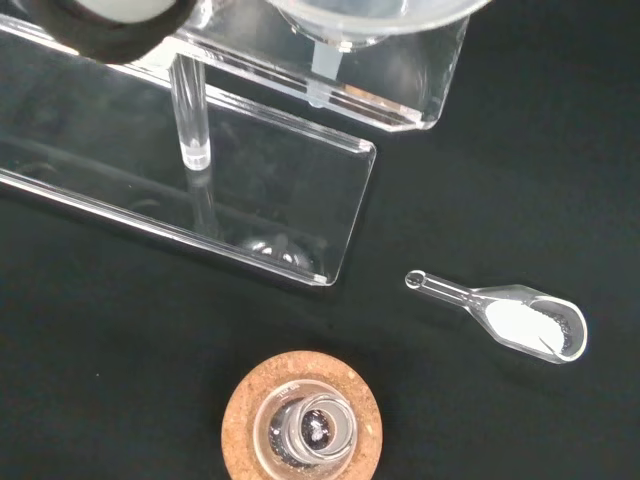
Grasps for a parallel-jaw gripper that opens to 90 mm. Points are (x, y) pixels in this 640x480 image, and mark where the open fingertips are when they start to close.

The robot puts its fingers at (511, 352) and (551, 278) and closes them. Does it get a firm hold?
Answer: Yes

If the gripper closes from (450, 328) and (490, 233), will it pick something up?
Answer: No

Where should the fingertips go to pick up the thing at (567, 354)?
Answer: [[514, 349], [545, 280]]

